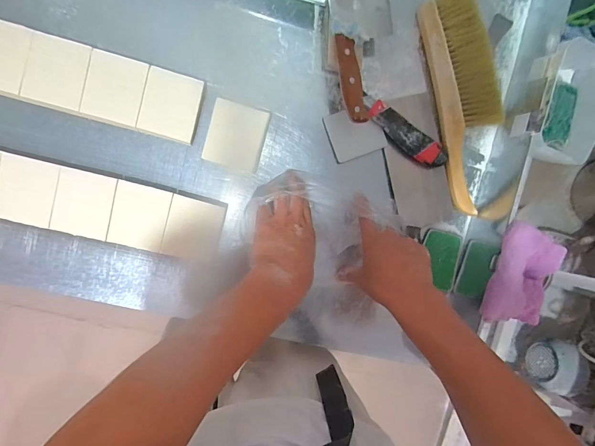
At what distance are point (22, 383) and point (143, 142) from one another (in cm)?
130.0

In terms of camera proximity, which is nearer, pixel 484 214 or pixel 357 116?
pixel 357 116

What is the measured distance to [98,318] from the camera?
4.390 feet

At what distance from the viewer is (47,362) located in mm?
1301

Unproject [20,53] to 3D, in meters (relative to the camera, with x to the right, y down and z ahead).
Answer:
(-0.375, -0.229, 0.474)

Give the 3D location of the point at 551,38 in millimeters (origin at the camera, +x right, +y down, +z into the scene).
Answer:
(394, -286, 543)

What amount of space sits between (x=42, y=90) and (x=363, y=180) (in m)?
0.48

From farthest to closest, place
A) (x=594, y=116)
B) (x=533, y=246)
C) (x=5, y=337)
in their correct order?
(x=5, y=337) → (x=594, y=116) → (x=533, y=246)

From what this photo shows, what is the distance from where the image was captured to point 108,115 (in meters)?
0.50

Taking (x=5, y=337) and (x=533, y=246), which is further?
(x=5, y=337)

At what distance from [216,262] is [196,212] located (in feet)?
0.28

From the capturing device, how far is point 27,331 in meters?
1.30

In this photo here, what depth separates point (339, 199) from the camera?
55.3 centimetres

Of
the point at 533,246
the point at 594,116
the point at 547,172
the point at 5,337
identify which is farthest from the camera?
the point at 547,172

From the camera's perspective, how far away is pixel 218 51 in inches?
20.50

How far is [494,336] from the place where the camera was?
59.22 inches

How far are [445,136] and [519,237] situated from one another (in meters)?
0.19

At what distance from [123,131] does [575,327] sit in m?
2.09

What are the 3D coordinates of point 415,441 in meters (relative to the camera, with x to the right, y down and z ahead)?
(0.544, 1.009, 1.613)

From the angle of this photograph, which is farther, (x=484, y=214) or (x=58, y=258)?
(x=484, y=214)

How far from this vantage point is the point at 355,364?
1.79 m

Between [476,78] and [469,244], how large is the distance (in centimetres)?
26.8

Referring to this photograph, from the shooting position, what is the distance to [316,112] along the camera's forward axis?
542 mm
